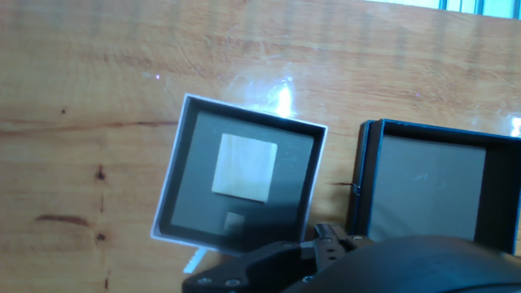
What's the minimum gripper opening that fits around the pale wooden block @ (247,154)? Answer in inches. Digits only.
2.2
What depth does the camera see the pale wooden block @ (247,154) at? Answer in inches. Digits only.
14.6
